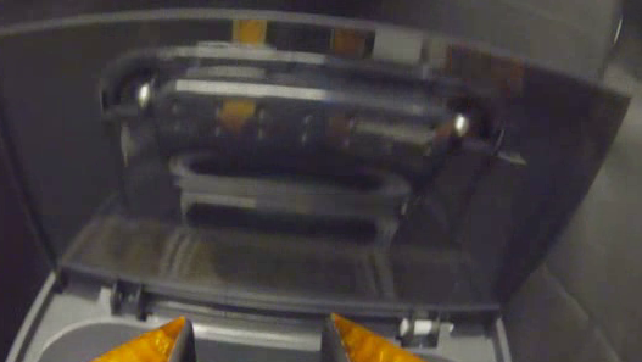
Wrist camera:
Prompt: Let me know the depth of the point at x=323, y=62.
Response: 16.2 centimeters.

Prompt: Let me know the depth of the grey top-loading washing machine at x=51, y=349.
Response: 21.9 centimeters.

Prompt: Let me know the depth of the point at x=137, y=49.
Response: 15.7 centimeters.

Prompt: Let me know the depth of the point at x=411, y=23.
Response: 55.2 centimeters.

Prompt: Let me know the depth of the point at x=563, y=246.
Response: 56.7 centimeters.

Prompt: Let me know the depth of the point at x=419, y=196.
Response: 21.7 centimeters.

